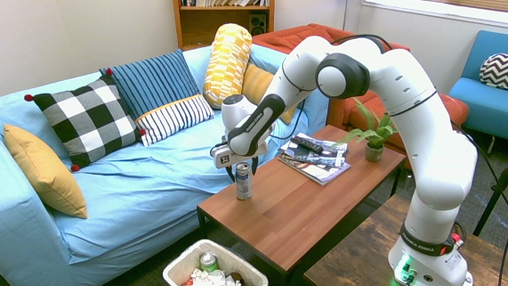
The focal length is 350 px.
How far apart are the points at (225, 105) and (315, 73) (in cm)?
34.1
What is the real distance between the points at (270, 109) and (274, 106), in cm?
1.5
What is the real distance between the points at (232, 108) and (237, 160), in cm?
23.1
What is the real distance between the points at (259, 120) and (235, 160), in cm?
31.1
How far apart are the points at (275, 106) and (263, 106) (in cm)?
3.4
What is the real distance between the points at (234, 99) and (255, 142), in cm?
17.3
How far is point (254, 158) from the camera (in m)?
1.298
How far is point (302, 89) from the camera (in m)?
0.918
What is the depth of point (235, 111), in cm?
110.3
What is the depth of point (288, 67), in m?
0.899
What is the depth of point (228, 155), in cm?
123.2
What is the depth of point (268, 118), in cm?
96.6
